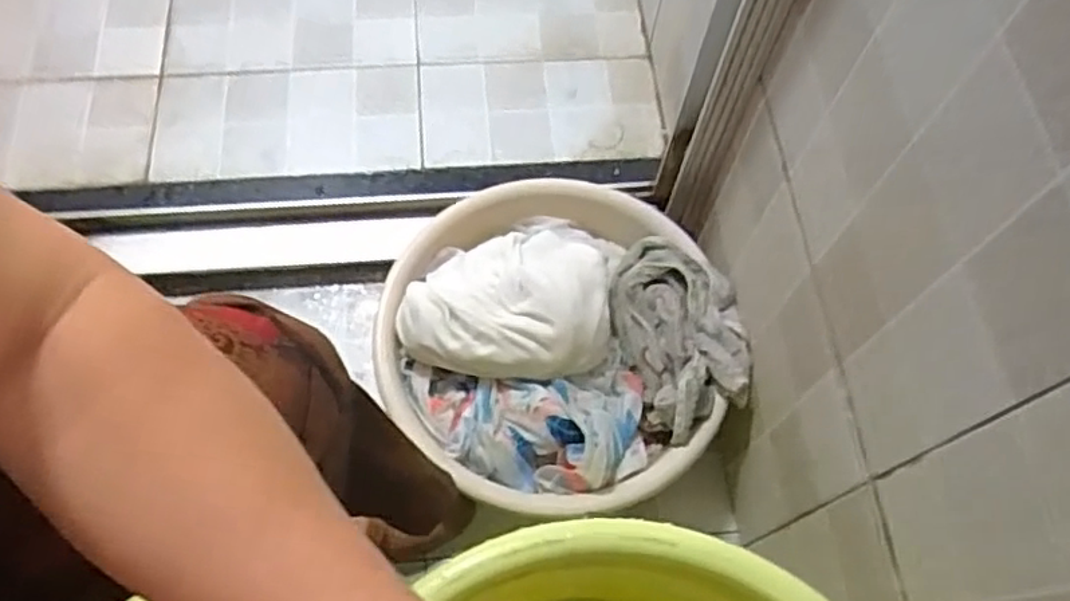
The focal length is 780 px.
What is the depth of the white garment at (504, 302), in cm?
68.9
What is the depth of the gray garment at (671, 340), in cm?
70.2
